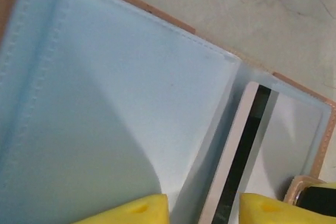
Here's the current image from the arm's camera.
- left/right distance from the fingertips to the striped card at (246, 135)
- 0.016 meters to the right
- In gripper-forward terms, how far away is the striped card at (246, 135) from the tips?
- about 0.020 meters
